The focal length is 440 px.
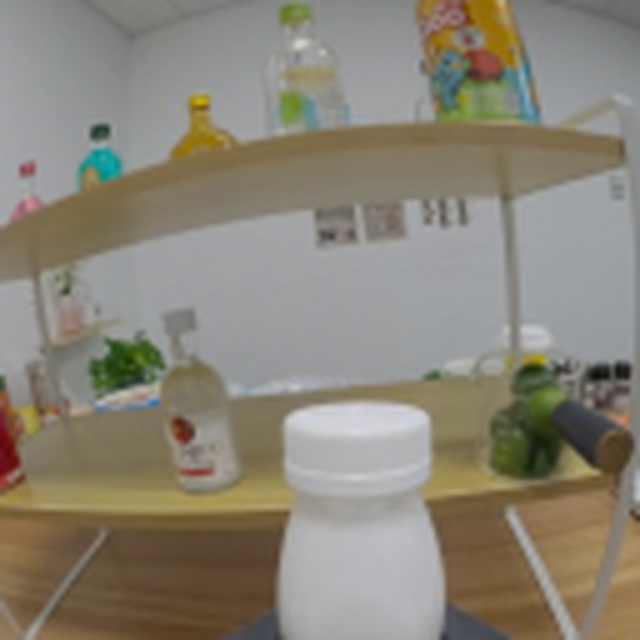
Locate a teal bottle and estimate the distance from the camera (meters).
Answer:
(97, 157), 0.310 meters

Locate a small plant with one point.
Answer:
(122, 362)

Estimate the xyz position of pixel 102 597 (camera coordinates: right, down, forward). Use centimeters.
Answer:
(-22.5, 26.1, 32.8)

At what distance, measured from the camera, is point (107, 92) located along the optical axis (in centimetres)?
178.7

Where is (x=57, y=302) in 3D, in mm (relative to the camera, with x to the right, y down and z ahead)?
(-965, -106, 1404)

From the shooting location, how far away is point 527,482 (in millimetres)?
188

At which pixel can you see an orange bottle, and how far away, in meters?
(207, 127), 0.307 meters

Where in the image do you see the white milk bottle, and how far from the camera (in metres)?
[357, 587], 0.081 metres

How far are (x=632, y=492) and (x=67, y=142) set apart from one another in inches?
79.76

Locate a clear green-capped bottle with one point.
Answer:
(307, 72)

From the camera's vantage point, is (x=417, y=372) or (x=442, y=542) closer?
(x=442, y=542)

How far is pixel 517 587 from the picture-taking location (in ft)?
0.95

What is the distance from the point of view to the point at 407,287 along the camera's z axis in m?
2.01

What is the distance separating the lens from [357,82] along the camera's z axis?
1899 mm

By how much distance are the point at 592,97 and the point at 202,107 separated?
93.83 inches

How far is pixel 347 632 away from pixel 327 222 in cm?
198.6

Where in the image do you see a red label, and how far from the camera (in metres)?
(197,427), 0.213 metres

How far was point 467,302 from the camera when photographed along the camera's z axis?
1.99 metres

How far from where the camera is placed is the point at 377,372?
2081mm

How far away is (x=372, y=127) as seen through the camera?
168 millimetres

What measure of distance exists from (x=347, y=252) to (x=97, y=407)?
1525 mm

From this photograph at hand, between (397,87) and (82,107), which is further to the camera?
(397,87)
